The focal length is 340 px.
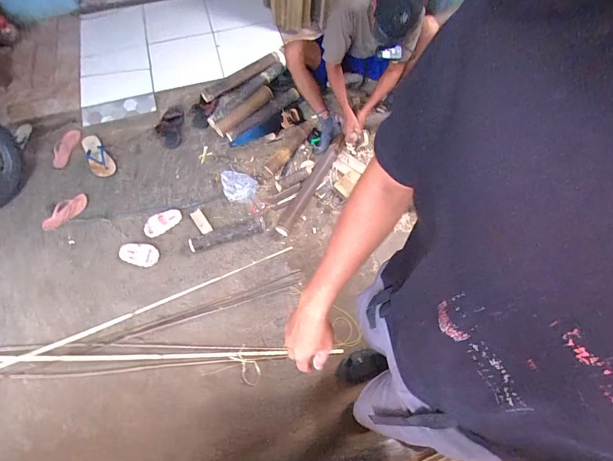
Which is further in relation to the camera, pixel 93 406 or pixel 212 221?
pixel 212 221

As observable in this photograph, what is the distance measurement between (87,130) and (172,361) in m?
1.39

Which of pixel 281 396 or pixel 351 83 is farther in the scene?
pixel 351 83

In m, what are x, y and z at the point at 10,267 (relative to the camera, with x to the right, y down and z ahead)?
(-1.391, 0.172, 1.577)

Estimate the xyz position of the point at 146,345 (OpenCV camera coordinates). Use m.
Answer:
(-0.673, 0.479, 1.416)

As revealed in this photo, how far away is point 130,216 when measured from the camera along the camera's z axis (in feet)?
5.50

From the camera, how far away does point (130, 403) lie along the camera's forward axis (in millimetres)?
1339

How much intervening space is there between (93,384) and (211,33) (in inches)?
81.15

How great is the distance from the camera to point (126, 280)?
152.5cm

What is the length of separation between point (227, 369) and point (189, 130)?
126.6cm

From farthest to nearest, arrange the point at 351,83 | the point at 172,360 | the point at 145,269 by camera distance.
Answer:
the point at 351,83
the point at 145,269
the point at 172,360

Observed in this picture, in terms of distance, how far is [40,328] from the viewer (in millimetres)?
1445

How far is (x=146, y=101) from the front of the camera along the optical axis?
1977 mm

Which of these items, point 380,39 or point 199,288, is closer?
point 380,39

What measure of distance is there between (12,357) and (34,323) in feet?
0.47

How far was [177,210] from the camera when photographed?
1.68 metres

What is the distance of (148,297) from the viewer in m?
1.49

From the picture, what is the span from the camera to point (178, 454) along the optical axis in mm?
1261

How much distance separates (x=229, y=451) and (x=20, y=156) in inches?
67.51

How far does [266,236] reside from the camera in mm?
1609

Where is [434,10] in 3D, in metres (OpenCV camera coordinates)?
(0.681, -1.171, 1.801)

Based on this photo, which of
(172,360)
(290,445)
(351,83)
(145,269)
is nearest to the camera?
(290,445)

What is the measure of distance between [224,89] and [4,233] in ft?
4.35
